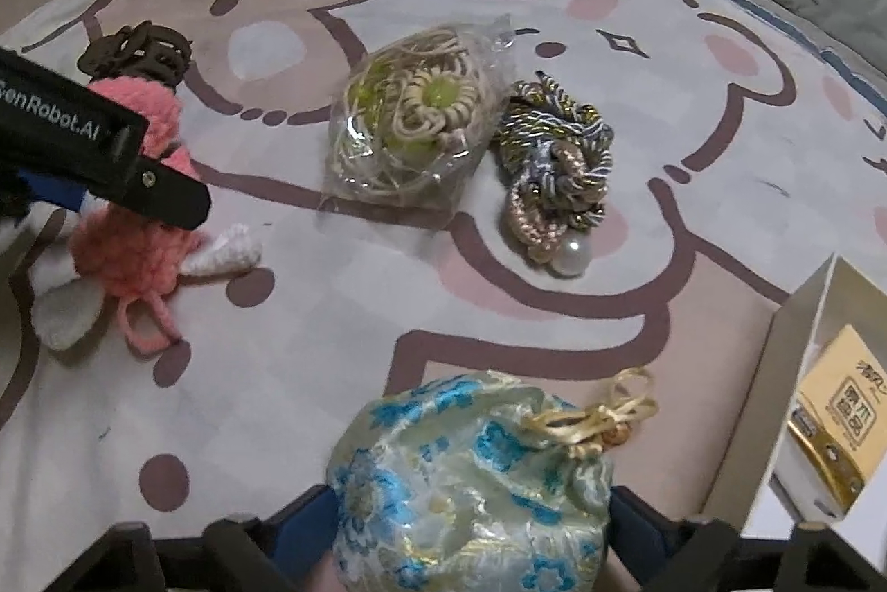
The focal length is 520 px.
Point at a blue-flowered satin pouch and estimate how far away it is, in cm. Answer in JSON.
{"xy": [472, 519], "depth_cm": 11.6}
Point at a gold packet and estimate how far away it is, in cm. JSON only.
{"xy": [849, 412], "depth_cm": 16.9}
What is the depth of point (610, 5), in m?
0.293
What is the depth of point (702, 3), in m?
0.310
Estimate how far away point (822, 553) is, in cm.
7.1
